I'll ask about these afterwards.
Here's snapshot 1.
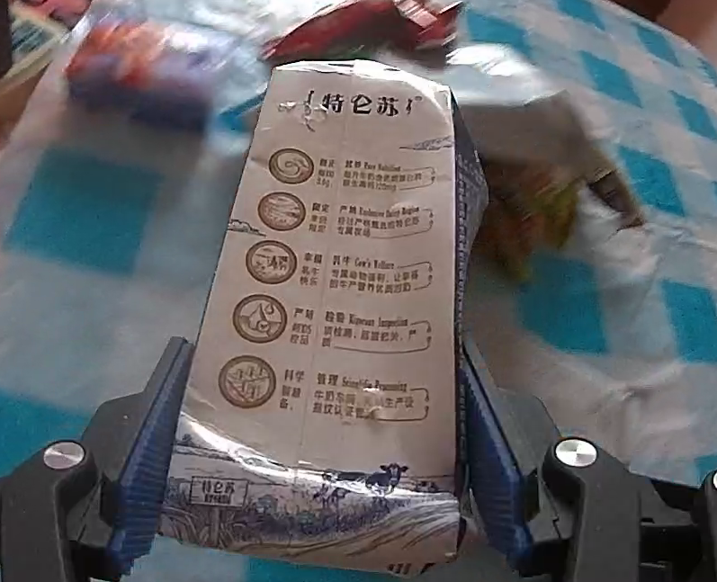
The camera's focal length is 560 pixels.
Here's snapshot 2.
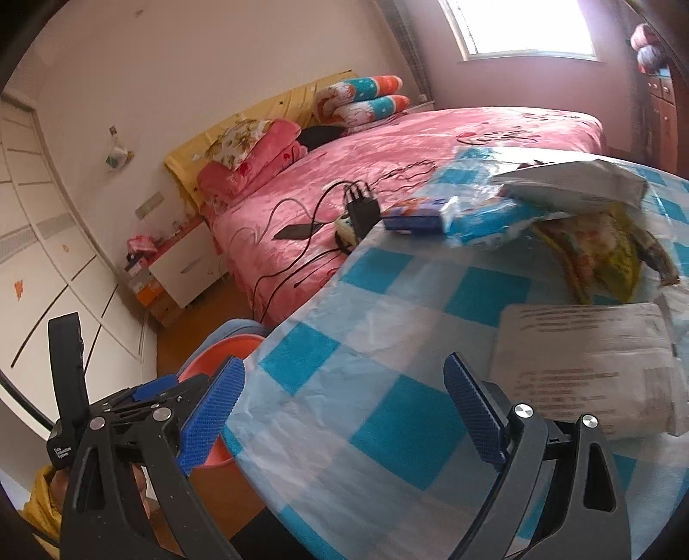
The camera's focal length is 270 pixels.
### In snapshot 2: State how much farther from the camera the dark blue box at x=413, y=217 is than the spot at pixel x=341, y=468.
5.0 inches

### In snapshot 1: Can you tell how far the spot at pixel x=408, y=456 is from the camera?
4.0 inches

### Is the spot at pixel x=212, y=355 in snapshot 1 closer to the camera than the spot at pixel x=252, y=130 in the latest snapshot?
yes

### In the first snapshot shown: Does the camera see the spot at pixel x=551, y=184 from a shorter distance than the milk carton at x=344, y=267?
no

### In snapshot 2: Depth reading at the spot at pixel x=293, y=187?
45.6 inches

